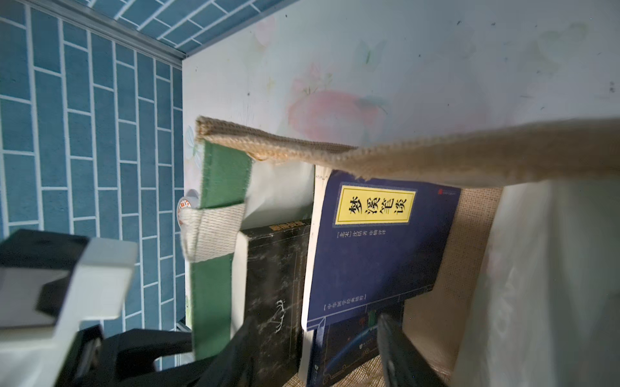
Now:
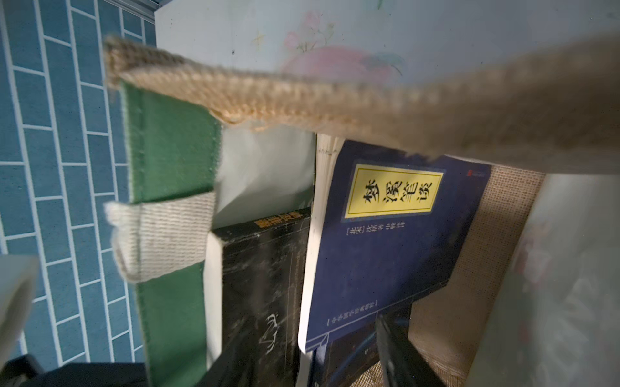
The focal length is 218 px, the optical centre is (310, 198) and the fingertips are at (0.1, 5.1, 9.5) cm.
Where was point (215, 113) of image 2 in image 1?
[250, 154]
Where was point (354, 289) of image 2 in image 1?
[345, 282]
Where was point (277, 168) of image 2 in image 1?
[286, 188]
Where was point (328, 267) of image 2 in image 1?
[323, 262]
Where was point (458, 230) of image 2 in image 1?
[435, 239]
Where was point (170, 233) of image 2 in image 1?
[216, 230]
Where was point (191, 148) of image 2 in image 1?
[234, 175]
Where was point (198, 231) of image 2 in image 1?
[231, 230]
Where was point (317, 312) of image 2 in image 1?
[315, 297]
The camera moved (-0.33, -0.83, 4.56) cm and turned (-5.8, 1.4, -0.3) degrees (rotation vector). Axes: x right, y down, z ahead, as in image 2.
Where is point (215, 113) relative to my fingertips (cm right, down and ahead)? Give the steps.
Same point in image 1: (250, 154)
Lens distortion: small
With the camera's turn undone = (250, 154) rotated by (5.8, -1.4, 0.3) degrees = (243, 130)
Disparity in x = 243 - 215 = 28 px
Pixels from centre = 243 - 310 = -67 px
Depth = (focal length * move right - pixels from centre * move ahead) / disparity = (218 * (-0.33) - (-67) * 4.56) / 28 = (-71.94 - (-305.52)) / 28 = 233.58 / 28 = 8.3 cm
Right of the camera ~ -3.7 cm
Down from the camera ~ -3.0 cm
Offset = (right, down, depth) - fingertips = (-3.7, -3.0, 8.3) - (0.1, 5.1, 9.5) = (-3.8, -8.1, -1.2) cm
Between the fingers? no
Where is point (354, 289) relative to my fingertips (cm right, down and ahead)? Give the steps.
Same point in image 1: (345, 282)
Lens distortion: small
With the camera's turn undone = (345, 282) rotated by (5.8, -1.4, 0.3) degrees = (338, 257)
Disparity in y = 257 - 289 = -32 px
Pixels from centre = 257 - 198 = 59 px
Depth = (focal length * move down - pixels from centre * move ahead) / disparity = (218 * (-0.83) - 59 * 4.56) / (-32) = (-180.94 - 269.04) / (-32) = -449.98 / (-32) = 14.1 cm
Right of the camera ~ 2.8 cm
Down from the camera ~ 5.5 cm
Offset = (right, down, depth) - fingertips = (2.8, 5.5, 14.1) - (0.1, 5.1, 9.5) = (2.7, 0.4, 4.6) cm
Between the fingers? no
